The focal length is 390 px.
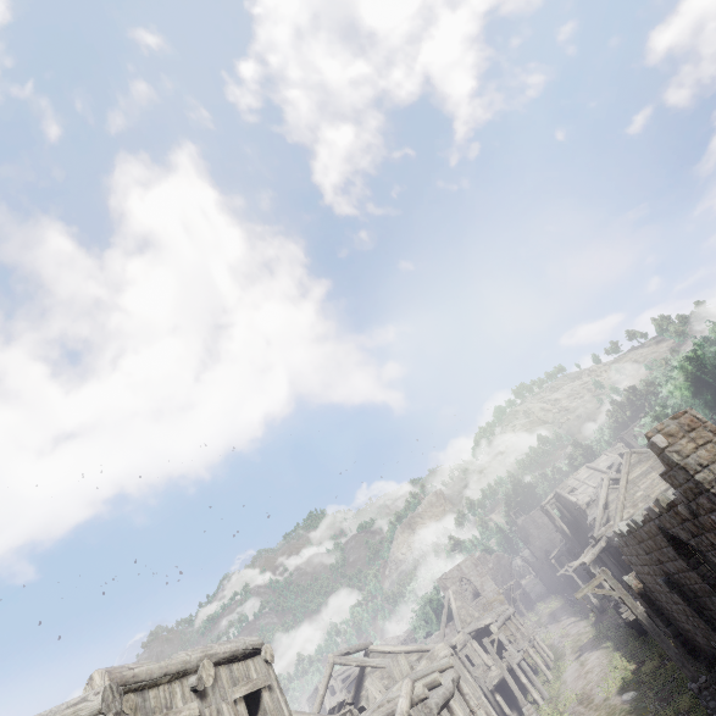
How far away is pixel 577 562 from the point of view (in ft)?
94.5

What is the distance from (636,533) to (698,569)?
2.37 m

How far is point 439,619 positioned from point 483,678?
31.2 metres

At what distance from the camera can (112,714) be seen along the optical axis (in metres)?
6.14

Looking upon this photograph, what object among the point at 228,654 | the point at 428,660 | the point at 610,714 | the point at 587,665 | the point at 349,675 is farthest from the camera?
the point at 349,675

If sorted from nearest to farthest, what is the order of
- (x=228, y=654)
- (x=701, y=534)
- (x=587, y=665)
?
(x=228, y=654), (x=701, y=534), (x=587, y=665)

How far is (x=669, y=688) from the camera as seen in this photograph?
16.6 metres

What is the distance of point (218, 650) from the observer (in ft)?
28.3

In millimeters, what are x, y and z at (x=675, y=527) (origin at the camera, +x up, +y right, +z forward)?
(-5057, 9526, 11710)

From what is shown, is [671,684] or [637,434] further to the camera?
[637,434]

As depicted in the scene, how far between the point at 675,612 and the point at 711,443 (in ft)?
42.6

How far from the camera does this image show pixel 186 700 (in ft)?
24.1

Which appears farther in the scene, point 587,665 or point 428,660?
point 587,665

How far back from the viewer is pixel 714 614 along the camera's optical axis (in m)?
13.3

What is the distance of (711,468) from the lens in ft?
28.6

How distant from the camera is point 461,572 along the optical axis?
5091cm

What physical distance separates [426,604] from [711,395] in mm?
45484

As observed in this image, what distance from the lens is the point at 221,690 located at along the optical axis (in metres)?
8.12

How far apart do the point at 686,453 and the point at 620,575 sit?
100 feet

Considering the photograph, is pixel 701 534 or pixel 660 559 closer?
pixel 701 534

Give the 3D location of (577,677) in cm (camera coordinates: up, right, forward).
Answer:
(-2082, 1440, 2594)

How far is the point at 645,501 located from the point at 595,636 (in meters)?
14.9

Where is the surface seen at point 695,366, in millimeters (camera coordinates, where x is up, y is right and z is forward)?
(-682, 29415, 33476)
